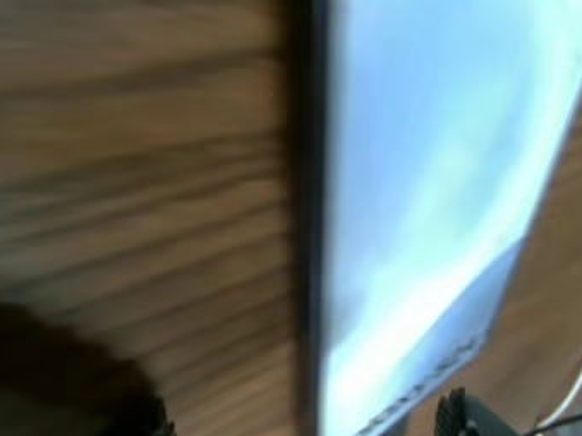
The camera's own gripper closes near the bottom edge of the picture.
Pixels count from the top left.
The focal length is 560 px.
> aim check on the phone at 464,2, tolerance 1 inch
No.
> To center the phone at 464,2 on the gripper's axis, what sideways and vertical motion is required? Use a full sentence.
The sideways and vertical offset from the gripper's axis to the phone at 464,2 is 2.5 cm right and 6.6 cm up.
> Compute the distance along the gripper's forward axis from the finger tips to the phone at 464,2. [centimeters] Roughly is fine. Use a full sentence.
The phone at 464,2 lies ahead of the gripper tips, along the gripper axis, by 1 centimeter.
